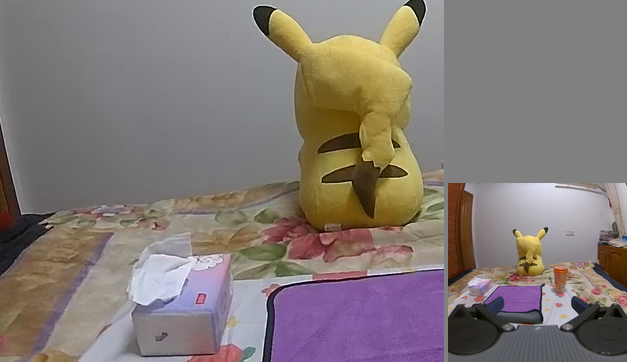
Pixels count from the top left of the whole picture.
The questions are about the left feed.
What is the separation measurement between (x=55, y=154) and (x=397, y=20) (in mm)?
1532

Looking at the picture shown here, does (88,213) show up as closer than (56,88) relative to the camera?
Yes

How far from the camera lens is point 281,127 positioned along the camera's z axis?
188.7 cm

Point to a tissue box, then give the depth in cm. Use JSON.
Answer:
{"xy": [183, 310], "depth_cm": 50.3}

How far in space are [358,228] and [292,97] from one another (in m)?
1.083

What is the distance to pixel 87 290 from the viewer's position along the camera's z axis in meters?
0.743

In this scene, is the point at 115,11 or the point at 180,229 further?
the point at 115,11

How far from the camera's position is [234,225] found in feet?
3.324

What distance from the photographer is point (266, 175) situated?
1.934m

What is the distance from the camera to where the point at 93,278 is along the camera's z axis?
0.786 meters

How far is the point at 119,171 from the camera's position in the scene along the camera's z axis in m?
2.001

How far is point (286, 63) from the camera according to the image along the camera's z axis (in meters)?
1.830

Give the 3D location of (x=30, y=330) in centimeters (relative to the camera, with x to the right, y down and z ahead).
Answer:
(-27.6, 20.0, 62.6)

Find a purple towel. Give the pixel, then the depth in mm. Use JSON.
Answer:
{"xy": [386, 333], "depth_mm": 484}

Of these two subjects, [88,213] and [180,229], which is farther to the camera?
[88,213]

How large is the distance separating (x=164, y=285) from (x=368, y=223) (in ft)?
1.477

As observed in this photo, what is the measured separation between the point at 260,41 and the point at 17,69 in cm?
102.6

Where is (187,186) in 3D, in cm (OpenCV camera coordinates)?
(-13.8, 1.8, 198.2)

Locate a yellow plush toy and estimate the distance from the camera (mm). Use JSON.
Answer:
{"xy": [356, 137], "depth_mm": 854}

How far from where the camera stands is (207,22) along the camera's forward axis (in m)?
1.824
